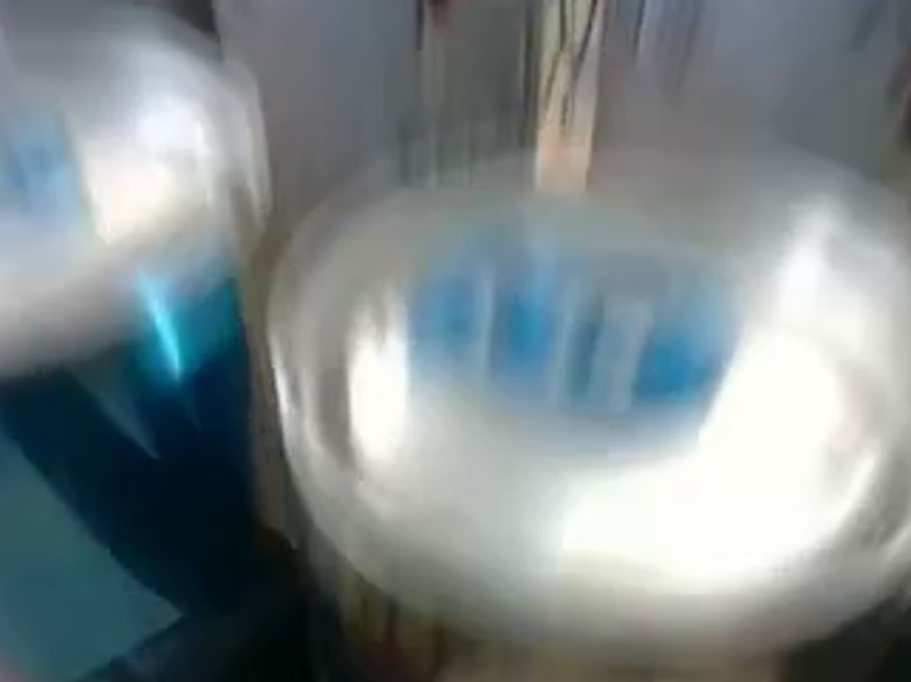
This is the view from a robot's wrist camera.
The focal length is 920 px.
Operator: What offset, measured in the gripper's frame, separates the fingertips from the lid at 629,425?
(A) 4 mm right, then 27 mm up, then 16 mm back
(B) 4 mm right, then 27 mm down, then 16 mm back
Robot: A
